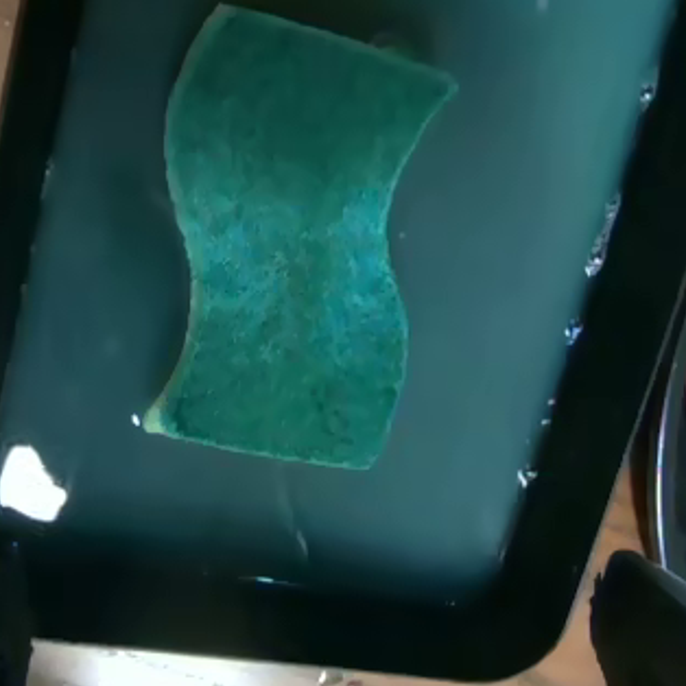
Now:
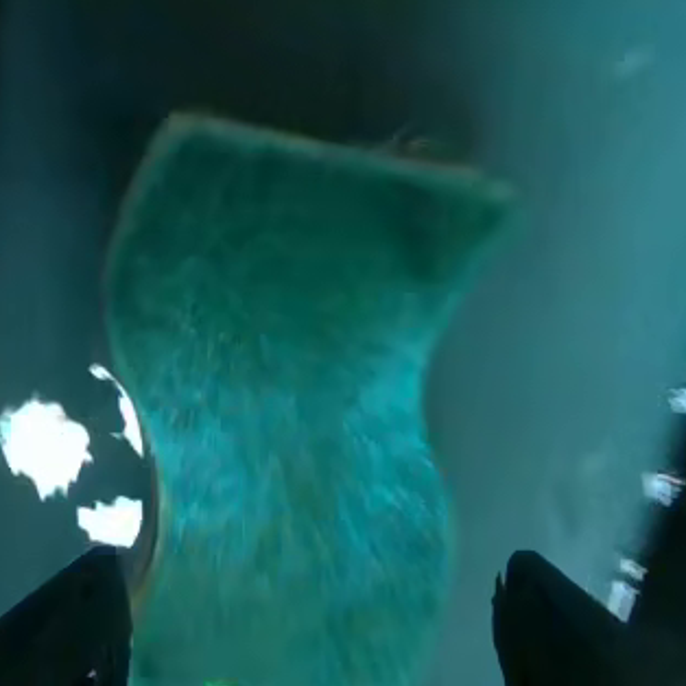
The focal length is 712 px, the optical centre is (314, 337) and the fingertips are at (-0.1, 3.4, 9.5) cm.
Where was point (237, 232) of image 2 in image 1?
[262, 83]
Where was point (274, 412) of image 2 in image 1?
[282, 220]
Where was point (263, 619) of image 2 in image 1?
[264, 386]
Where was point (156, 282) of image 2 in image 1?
[203, 115]
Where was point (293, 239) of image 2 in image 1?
[301, 92]
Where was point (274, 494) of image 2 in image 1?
[277, 287]
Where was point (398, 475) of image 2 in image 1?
[369, 286]
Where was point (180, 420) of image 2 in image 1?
[213, 224]
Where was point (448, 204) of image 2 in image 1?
[409, 78]
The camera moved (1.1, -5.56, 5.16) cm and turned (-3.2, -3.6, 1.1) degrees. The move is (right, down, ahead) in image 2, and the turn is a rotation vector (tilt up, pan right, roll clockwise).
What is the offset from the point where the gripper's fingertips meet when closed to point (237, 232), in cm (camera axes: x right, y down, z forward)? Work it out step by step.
Same point in image 1: (262, 83)
Lens distortion: small
Corrected for the turn = (262, 83) rotated by (3.2, 3.6, -1.1) degrees = (301, 39)
Shift in y = 39 − 232 = -193 px
Pixels from centre = 39 − 337 = -298 px
Depth = (focal length × move down − pixels from centre × move ahead) / shift = (712 × (-5.56) − (-298) × 5.16) / (-193) = (-3958.72 − (-1537.68)) / (-193) = -2421.04 / (-193) = 12.5 cm
Right of the camera = (x − centre x) × depth / focal length = (237 − 314) × 12.5 / 712 = -1.4 cm
Down from the camera = (y − centre y) × depth / focal length = (232 − 337) × 12.5 / 712 = -1.8 cm
From the fingertips = (right, down, depth) − fingertips = (-1.4, -1.8, 12.5) − (-0.1, 3.4, 9.5) = (-1.3, -5.2, 3.0) cm
If I closed now, would that point be between the fingertips? no
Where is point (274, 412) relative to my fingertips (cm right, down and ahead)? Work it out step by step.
Same point in image 1: (282, 220)
Lens distortion: small
Corrected for the turn = (282, 220) rotated by (3.2, 3.6, -1.1) degrees = (324, 179)
Shift in y = 179 − 412 = -233 px
Pixels from centre = 179 − 337 = -158 px
Depth = (focal length × move down − pixels from centre × move ahead) / shift = (712 × (-5.56) − (-158) × 5.16) / (-233) = (-3958.72 − (-815.28)) / (-233) = -3143.44 / (-233) = 13.5 cm
Right of the camera = (x − centre x) × depth / focal length = (274 − 314) × 13.5 / 712 = -0.8 cm
Down from the camera = (y − centre y) × depth / focal length = (412 − 337) × 13.5 / 712 = 1.4 cm
From the fingertips = (right, down, depth) − fingertips = (-0.8, 1.4, 13.5) − (-0.1, 3.4, 9.5) = (-0.7, -2.0, 4.0) cm
If I closed now, would that point be between the fingertips? no
